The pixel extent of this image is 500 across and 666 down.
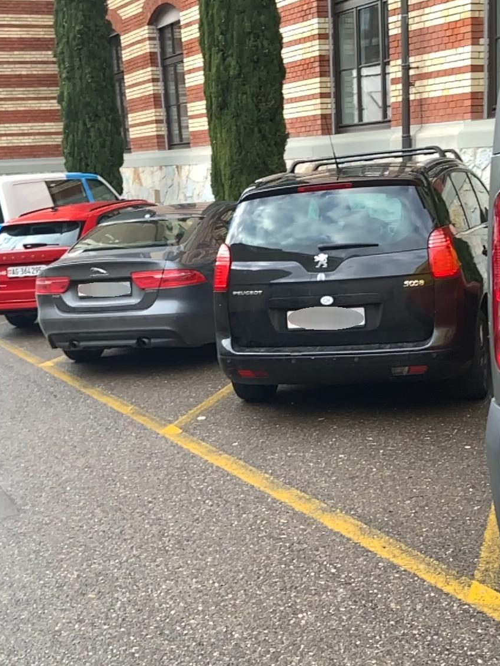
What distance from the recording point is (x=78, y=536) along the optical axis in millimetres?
4333

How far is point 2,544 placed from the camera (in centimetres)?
429

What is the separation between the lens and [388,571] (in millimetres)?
3716

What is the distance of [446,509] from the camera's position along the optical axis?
4313 mm

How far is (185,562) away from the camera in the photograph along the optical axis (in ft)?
13.1

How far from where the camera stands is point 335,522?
4269 mm

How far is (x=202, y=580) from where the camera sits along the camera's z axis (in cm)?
380

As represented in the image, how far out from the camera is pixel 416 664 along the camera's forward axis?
298 centimetres
